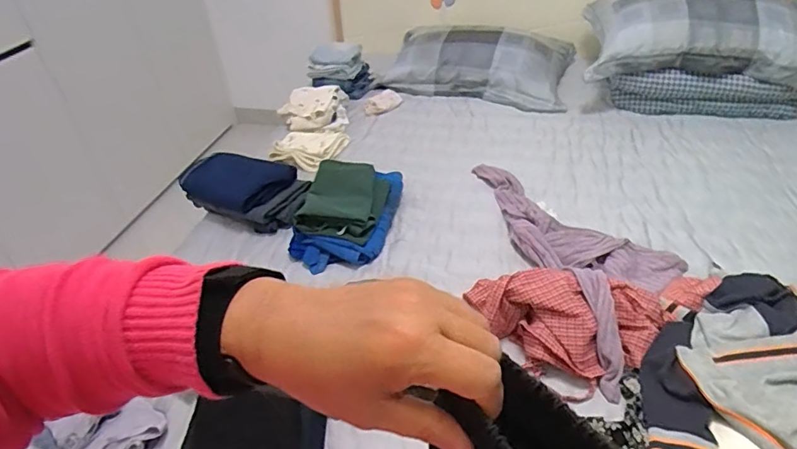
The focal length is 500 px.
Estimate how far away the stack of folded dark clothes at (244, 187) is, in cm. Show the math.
Opposite edges: (180, 176), (293, 223)
Real size ≈ 33.2 cm
Size in pixels = √((293 − 180)² + (223 − 176)²) = 122 px
Depth = focal length × real size / size in pixels = 500 × 33.2 / 122 = 136.1 cm
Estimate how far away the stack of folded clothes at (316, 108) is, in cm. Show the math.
Opposite edges: (276, 112), (345, 109)
Real size ≈ 24.4 cm
Size in pixels = √((345 − 276)² + (112 − 109)²) = 69 px
Depth = focal length × real size / size in pixels = 500 × 24.4 / 69 = 176.8 cm
